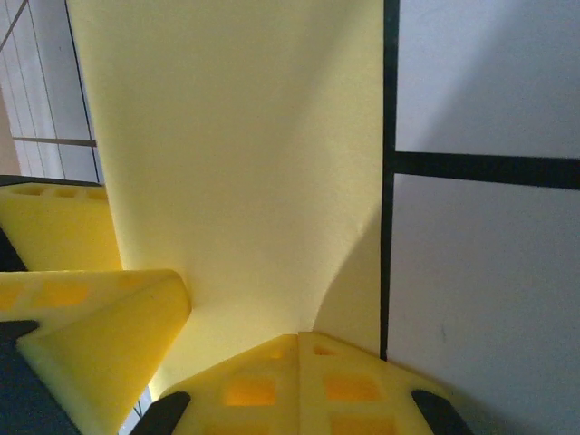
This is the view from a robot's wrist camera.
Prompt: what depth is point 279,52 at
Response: approx. 77 millimeters

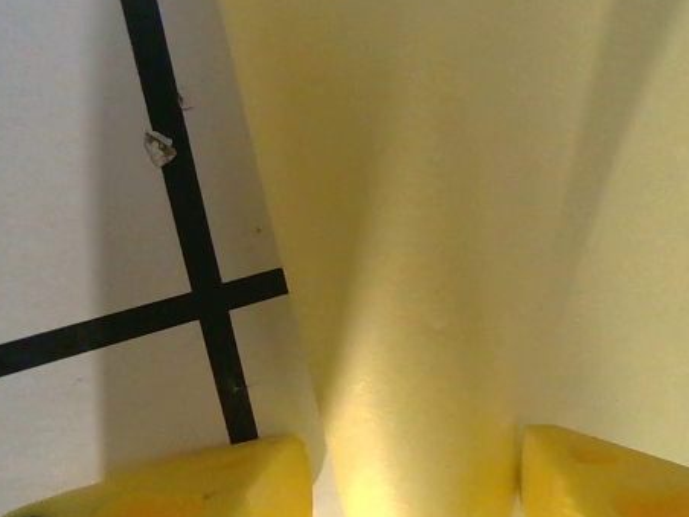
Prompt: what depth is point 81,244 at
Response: approx. 75 millimeters

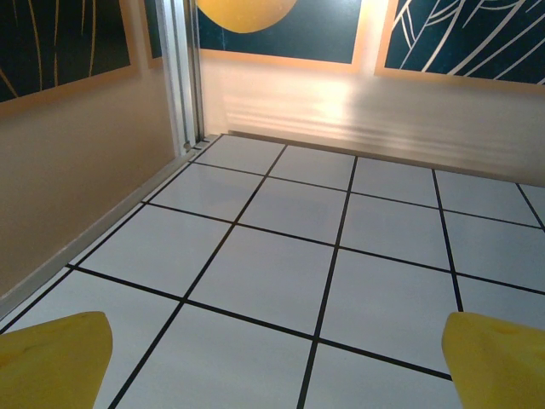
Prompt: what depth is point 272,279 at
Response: approx. 272 millimeters

